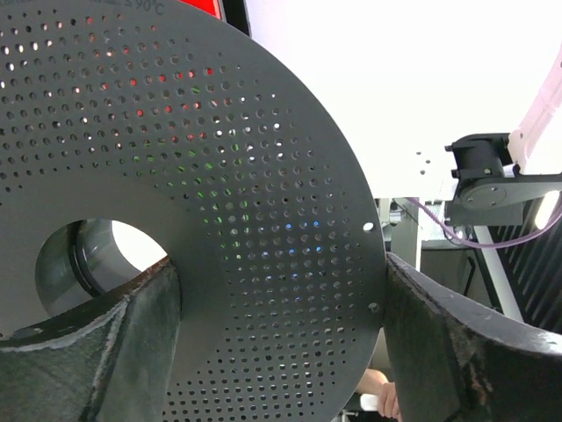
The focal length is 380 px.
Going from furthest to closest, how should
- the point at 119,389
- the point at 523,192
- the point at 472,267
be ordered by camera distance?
1. the point at 472,267
2. the point at 523,192
3. the point at 119,389

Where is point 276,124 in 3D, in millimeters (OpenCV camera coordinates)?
(-1, -24, 107)

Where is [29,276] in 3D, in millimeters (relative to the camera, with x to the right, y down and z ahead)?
(-83, 21, 123)

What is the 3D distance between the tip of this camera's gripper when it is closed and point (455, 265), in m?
5.417

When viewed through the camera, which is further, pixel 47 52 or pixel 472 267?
pixel 472 267

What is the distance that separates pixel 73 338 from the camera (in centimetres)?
6.9

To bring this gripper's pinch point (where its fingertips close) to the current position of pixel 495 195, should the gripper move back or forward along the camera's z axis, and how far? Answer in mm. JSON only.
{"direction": "forward", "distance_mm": 363}

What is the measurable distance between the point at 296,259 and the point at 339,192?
0.024 metres

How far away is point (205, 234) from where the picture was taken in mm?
115

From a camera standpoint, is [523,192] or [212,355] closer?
[212,355]

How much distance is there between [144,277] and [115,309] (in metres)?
0.025

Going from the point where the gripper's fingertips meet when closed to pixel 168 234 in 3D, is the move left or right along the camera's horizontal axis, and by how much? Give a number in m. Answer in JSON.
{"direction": "left", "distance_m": 0.035}

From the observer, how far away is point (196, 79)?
103mm

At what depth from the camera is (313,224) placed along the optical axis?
11.3 cm

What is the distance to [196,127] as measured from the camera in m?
0.106

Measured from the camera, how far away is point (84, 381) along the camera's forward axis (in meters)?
0.073

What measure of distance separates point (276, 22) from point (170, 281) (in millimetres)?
566

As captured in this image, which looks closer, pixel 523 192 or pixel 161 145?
pixel 161 145

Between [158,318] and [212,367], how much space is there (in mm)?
30

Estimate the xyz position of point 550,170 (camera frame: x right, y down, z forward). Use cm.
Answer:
(34.9, -5.2, 48.7)

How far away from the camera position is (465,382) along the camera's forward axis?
0.252ft

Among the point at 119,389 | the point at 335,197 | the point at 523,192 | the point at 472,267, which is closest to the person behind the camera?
the point at 119,389

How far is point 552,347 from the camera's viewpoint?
6.1 cm

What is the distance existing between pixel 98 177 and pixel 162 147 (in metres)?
0.022

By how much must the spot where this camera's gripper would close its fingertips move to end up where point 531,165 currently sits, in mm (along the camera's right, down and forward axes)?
(322, -77, 334)

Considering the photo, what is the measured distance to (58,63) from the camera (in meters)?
0.102
